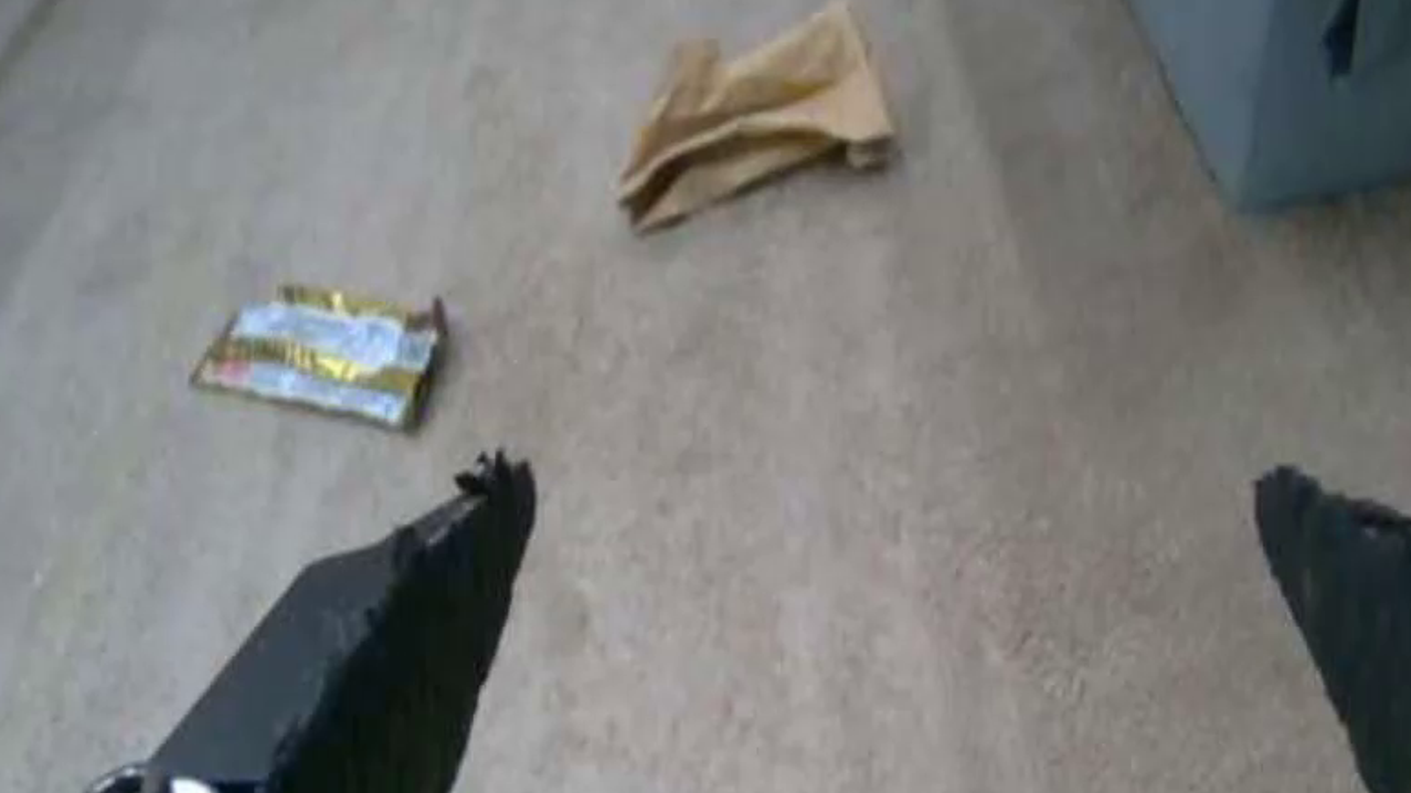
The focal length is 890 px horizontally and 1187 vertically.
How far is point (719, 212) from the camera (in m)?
0.595
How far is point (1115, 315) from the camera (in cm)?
48.9
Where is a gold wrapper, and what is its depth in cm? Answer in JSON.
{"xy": [322, 355], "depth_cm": 59.4}
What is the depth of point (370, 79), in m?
0.783
